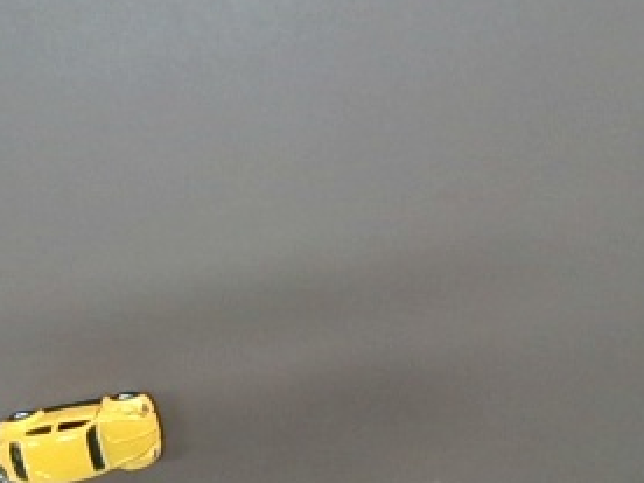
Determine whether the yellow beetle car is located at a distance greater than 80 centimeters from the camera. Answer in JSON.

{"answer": false}

